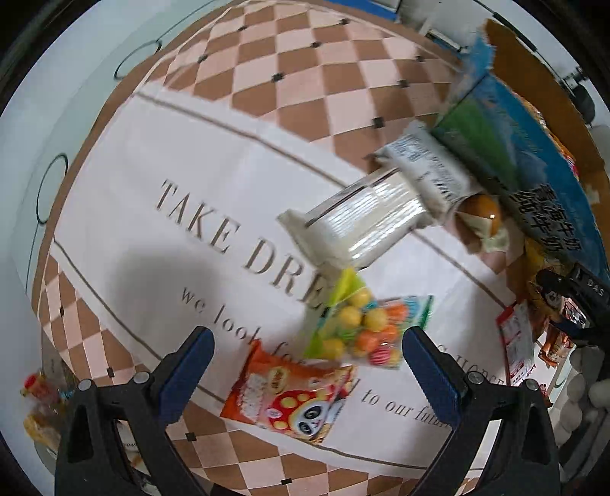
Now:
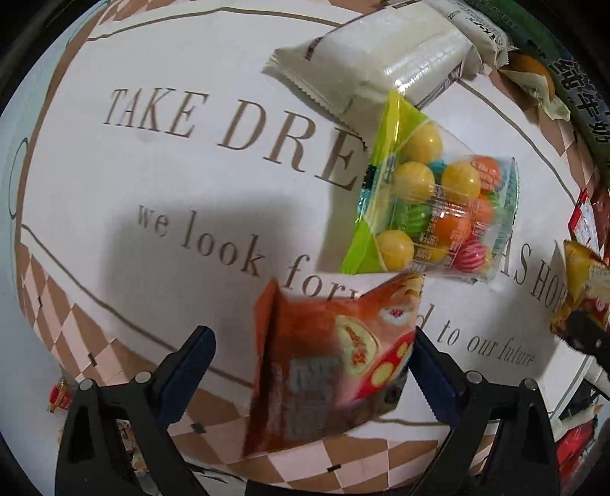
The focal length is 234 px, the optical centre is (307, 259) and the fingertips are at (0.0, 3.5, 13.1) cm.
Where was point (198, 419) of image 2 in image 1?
[192, 430]
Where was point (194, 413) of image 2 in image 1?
[189, 422]
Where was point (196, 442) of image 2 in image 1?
[186, 447]
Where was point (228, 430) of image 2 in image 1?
[211, 442]
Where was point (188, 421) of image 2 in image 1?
[184, 429]
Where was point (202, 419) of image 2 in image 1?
[195, 430]
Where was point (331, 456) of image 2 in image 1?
[285, 469]
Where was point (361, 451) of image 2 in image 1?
[307, 470]
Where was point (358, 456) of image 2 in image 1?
[304, 474]
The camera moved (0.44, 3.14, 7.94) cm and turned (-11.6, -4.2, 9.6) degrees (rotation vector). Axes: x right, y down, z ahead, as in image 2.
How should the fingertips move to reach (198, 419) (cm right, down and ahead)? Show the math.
Match in image 1: (192, 430)
Lens distortion: noticeable, but triangulation still works here
Without the rotation = (192, 430) rotated by (11.6, 4.2, -9.6) degrees = (246, 375)
Disparity in x = 246 - 198 = 48 px
Pixels from centre = 246 - 307 = -61 px
Depth = (focal length * move right - pixels from centre * move ahead) / disparity = (234 * 0.44 - (-61) * 7.94) / 48 = (102.96 - (-484.34)) / 48 = 587.3 / 48 = 12.2 cm
Right of the camera ~ -7.6 cm
Down from the camera ~ 11.2 cm
Offset = (right, down, depth) - fingertips = (-7.6, 11.2, 12.2) - (0.0, 3.5, 13.1) = (-7.6, 7.7, -0.9) cm
Is that point where the fingertips would close? no
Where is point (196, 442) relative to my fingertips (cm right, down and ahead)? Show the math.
Match in image 1: (186, 447)
Lens distortion: too large to triangulate
Depth by eye ~ 12.3 cm
Right of the camera ~ -8.6 cm
Down from the camera ~ 14.1 cm
Offset = (right, down, depth) - fingertips = (-8.6, 14.1, 12.3) - (0.0, 3.5, 13.1) = (-8.6, 10.6, -0.8) cm
Is that point where the fingertips would close? no
